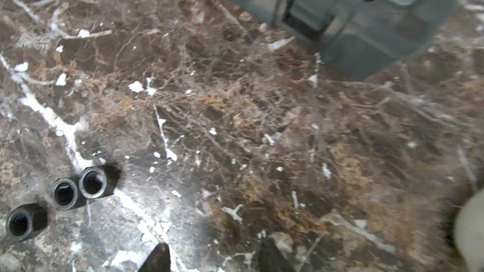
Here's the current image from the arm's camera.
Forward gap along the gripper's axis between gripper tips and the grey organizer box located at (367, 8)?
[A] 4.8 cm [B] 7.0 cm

[A] 4.8 cm

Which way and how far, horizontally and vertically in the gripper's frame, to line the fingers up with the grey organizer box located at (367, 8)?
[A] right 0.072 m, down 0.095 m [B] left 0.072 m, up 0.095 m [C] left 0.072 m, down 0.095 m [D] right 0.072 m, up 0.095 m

[D] right 0.072 m, up 0.095 m

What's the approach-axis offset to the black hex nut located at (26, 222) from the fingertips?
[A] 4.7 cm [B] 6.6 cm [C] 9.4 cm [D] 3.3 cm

[A] 4.7 cm

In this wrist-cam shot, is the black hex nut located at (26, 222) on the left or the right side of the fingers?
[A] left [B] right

[A] left

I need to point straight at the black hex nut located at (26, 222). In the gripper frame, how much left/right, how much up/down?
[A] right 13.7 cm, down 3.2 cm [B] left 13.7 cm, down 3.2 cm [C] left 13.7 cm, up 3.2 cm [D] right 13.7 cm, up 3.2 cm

[B] left 13.7 cm, down 3.2 cm

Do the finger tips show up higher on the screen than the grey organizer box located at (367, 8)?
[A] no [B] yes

[A] no

